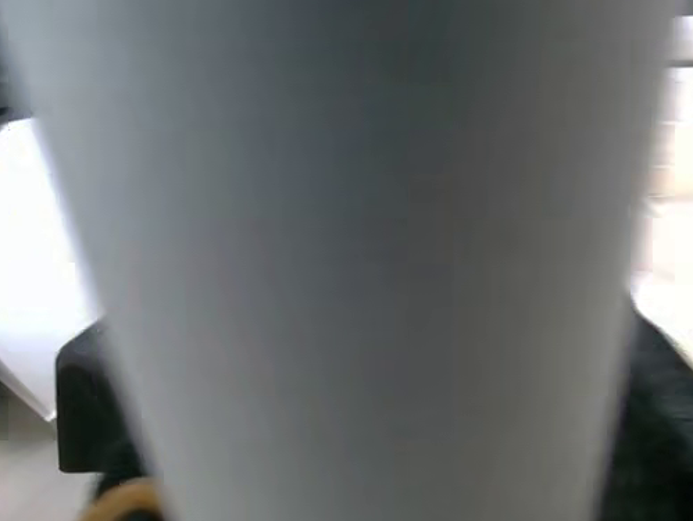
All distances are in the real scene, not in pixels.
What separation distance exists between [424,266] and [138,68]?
2.7cm

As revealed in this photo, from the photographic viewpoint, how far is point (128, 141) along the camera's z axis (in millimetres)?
46

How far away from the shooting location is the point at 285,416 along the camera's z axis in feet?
0.17

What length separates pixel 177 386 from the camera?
0.181ft

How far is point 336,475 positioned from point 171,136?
0.04 metres

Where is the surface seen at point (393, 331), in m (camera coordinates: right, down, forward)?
(0.004, 0.006, 0.048)

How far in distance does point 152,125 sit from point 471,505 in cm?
4.7

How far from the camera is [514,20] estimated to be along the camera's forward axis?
0.04 meters

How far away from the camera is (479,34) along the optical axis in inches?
1.56

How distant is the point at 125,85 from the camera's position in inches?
1.74

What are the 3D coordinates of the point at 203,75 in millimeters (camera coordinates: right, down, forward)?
(-10, -13, 42)

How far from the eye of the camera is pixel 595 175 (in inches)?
1.76

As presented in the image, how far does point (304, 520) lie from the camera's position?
0.06 meters

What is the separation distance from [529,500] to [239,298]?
3.7cm

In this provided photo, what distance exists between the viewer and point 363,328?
0.160 feet

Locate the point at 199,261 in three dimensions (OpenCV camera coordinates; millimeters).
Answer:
(-13, 0, 48)
